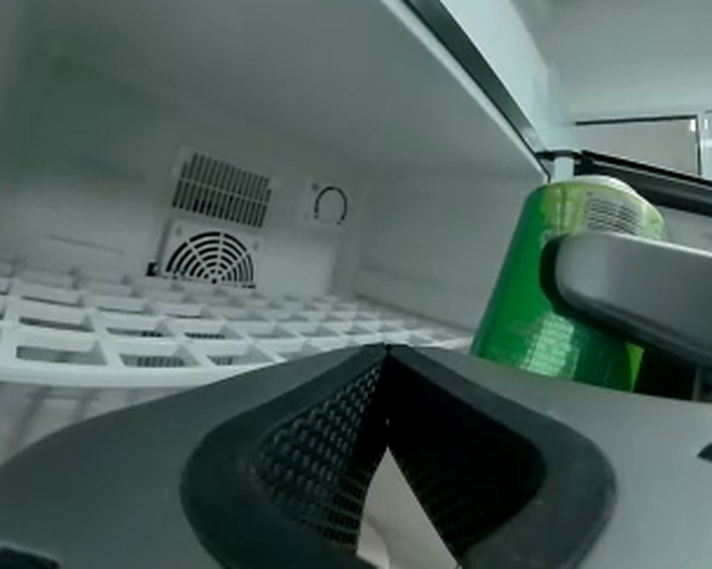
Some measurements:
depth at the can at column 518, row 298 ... 11.6 centimetres.
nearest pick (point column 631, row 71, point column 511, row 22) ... Point column 511, row 22.
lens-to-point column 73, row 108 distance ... 18.4 centimetres.
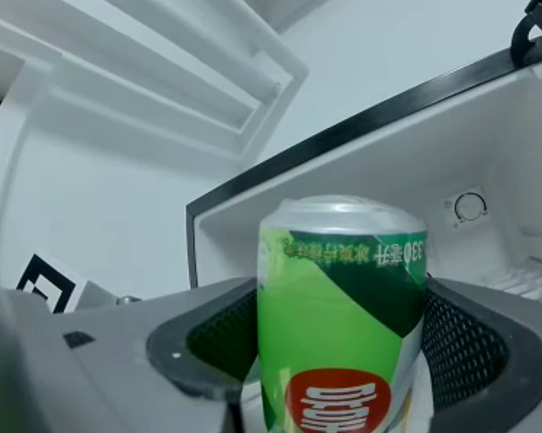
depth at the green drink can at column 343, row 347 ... 6.1 centimetres.
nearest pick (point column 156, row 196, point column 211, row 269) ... Point column 211, row 269.
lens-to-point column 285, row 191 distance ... 21.0 centimetres.
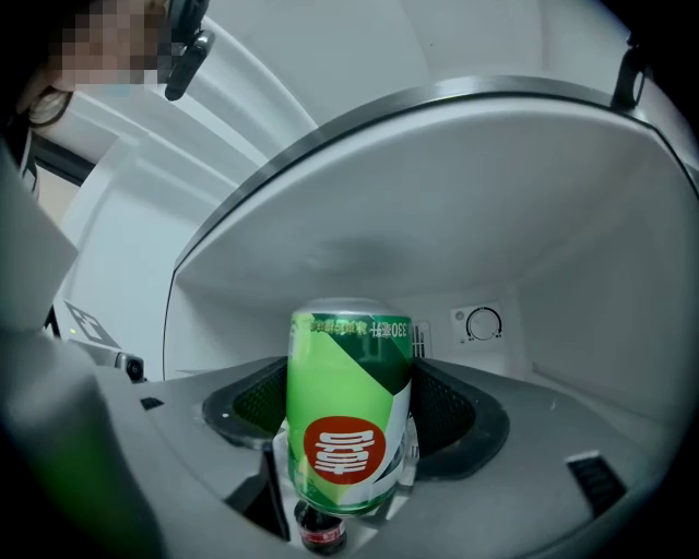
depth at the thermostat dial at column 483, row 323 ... 16.6 centimetres.
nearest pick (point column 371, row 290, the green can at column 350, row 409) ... The green can at column 350, row 409.
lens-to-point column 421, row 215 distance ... 6.2 centimetres.
